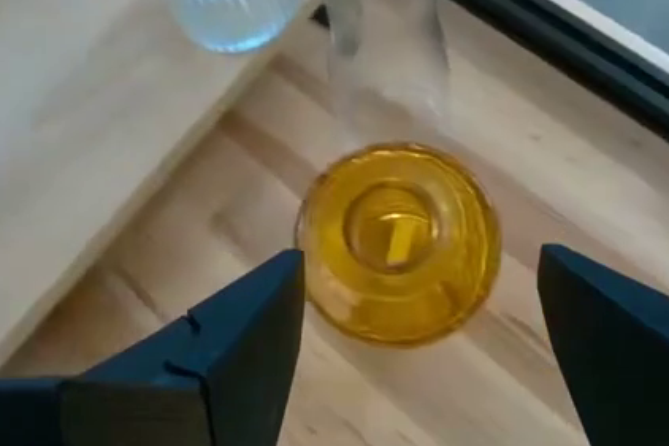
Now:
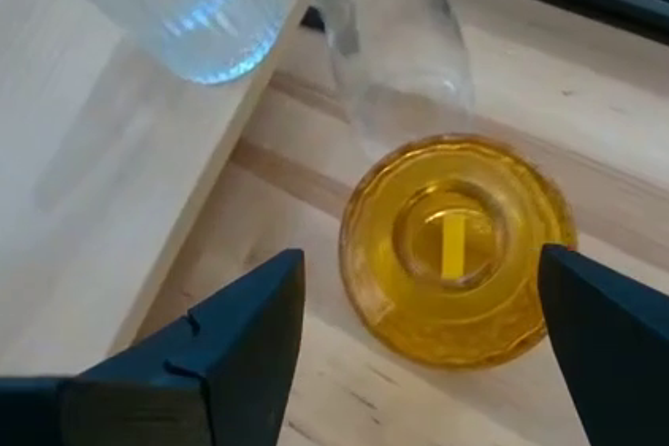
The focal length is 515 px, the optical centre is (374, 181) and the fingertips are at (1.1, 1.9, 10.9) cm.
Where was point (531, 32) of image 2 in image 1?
[516, 77]
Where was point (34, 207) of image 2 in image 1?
[25, 125]
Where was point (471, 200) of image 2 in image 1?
[418, 202]
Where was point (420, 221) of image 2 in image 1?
[372, 211]
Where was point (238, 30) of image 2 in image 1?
[253, 11]
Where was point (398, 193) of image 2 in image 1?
[357, 183]
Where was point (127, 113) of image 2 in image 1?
[134, 59]
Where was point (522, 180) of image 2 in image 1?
[466, 196]
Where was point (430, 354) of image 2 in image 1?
[355, 328]
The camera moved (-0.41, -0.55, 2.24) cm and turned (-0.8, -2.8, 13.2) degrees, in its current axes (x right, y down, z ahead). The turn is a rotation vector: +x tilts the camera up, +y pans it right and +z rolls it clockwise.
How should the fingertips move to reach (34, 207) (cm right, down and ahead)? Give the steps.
In image 1: (25, 125)
Lens distortion: small
Without the rotation = (25, 125) rotated by (0.8, 2.8, -13.2) degrees = (56, 196)
Shift in x = 56 − 34 = 22 px
Pixels from centre = 56 − 374 = -318 px
Depth = (focal length × move right − pixels from centre × move ahead) ÷ shift = (515 × (-0.41) − (-318) × 2.24) ÷ 22 = (-211.15 − (-712.32)) ÷ 22 = 501.17 ÷ 22 = 22.8 cm
Right of the camera ≈ -15.3 cm
Down from the camera ≈ 1.1 cm
Offset = (right, down, depth) − fingertips = (-15.3, 1.1, 22.8) − (1.1, 1.9, 10.9) = (-16.4, -0.8, 11.9) cm
If I closed now, would that point be between the fingertips? no
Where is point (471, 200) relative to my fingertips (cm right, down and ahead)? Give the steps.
In image 1: (418, 202)
Lens distortion: small
Without the rotation = (418, 202) rotated by (0.8, 2.8, -13.2) degrees = (446, 181)
Shift in x = 446 − 471 = -25 px
Pixels from centre = 446 − 374 = 72 px
Depth = (focal length × move right − pixels from centre × move ahead) ÷ shift = (515 × (-0.41) − 72 × 2.24) ÷ (-25) = (-211.15 − 161.28) ÷ (-25) = -372.43 ÷ (-25) = 14.9 cm
Right of the camera = (x − centre x) × depth ÷ focal length = (471 − 374) × 14.9 ÷ 515 = 2.8 cm
Down from the camera = (y − centre y) × depth ÷ focal length = (200 − 181) × 14.9 ÷ 515 = 0.5 cm
Offset = (right, down, depth) − fingertips = (2.8, 0.5, 14.9) − (1.1, 1.9, 10.9) = (1.7, -1.4, 4.0) cm
If I closed now, would that point be between the fingertips? no
